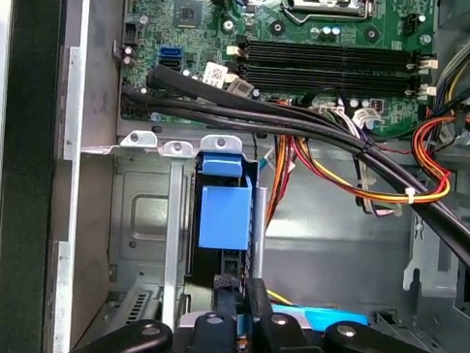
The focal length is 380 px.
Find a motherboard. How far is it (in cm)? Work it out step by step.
Pixel: (291, 3)
Edges: (126, 4), (435, 22)
Span in pixels = sqrt((435 - 126)**2 + (22 - 4)**2) = 310 px
Actual span ~ 24.7 cm
Depth = focal length * actual span / span in pixels = 380 * 24.7 / 310 = 30.3 cm
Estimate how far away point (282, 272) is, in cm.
31.8
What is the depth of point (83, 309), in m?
0.231
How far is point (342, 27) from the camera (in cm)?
30.4
